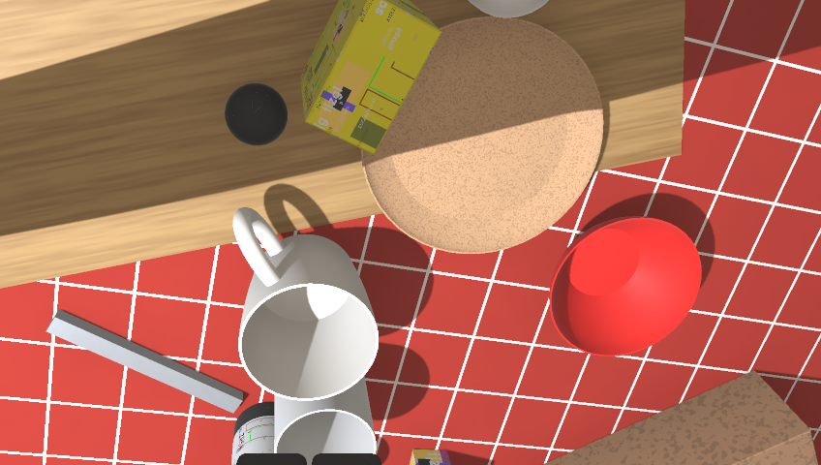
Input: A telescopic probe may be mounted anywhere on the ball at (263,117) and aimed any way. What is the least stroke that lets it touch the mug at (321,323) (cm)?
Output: 3
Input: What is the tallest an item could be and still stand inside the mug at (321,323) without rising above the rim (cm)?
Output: 7
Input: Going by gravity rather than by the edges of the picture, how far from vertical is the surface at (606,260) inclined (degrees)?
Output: 90
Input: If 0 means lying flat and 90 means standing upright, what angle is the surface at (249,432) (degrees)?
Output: 90
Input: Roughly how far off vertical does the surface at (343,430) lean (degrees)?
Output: 0
